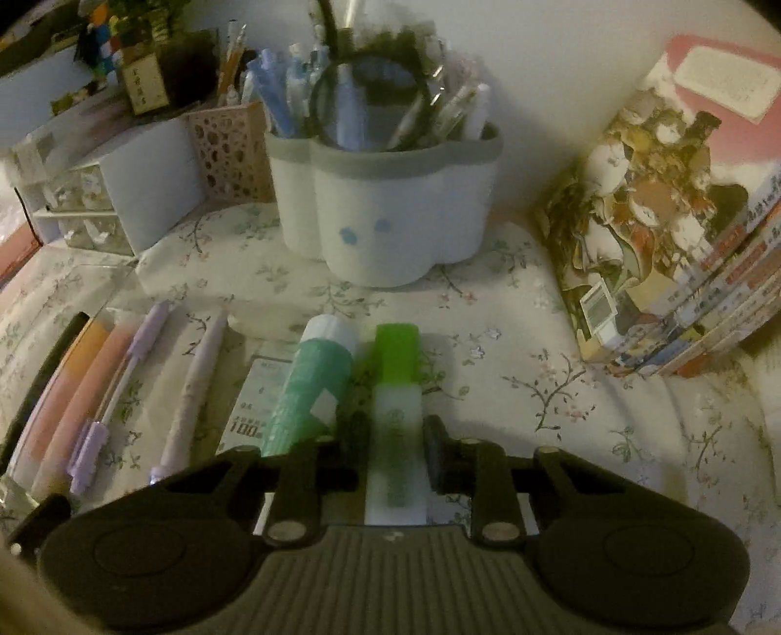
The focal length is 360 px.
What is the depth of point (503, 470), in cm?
7.8
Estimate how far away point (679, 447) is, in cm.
15.1
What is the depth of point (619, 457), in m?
0.151
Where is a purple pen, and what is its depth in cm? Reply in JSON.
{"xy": [122, 381], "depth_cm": 16.9}
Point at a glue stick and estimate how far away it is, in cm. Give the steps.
Location: (308, 391)
Edges: (286, 379), (340, 401)
Span in the image = √((340 − 286)² + (401 − 379)²) = 58 px
Real span ≈ 2.5 cm
Depth = focal length × real span / span in the image = 360 × 2.5 / 58 = 15.5 cm
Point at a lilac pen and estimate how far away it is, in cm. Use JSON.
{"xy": [195, 391], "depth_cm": 16.6}
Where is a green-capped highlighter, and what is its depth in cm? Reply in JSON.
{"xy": [396, 391], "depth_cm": 15.2}
